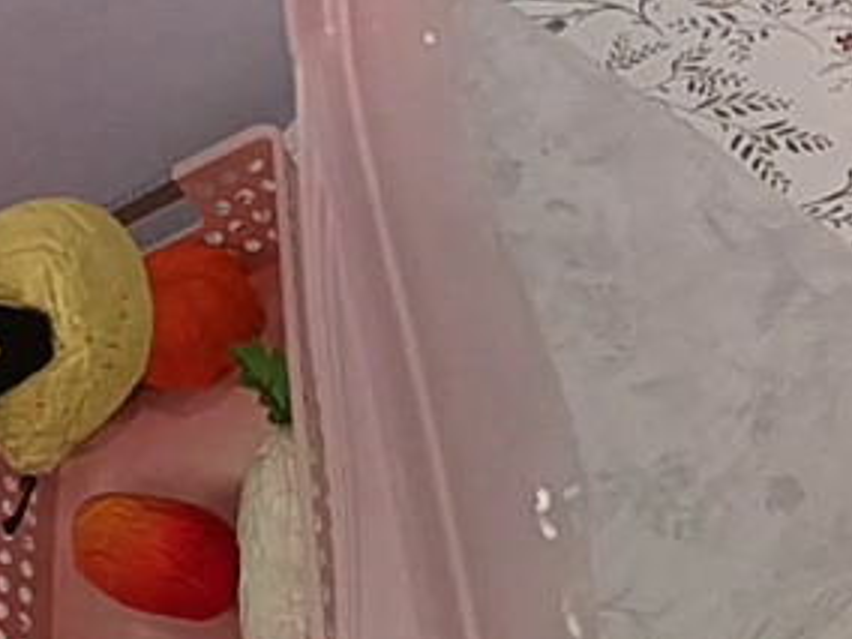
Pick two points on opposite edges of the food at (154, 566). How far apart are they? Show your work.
Physical size: about 5.1 cm
Edge pixels: (147, 610), (165, 498)
Apparent size = sqrt((165 - 147)^2 + (610 - 498)^2) = 113 px
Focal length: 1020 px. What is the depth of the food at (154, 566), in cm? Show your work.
Distance = focal length * physical size / apparent size = 1020 * 5.1 / 113 = 46.0 cm
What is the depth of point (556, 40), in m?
0.541
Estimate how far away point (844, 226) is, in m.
0.427
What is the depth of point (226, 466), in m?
0.497
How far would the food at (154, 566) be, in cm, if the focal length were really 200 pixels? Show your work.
Distance = focal length * physical size / apparent size = 200 * 5.1 / 113 = 9.0 cm
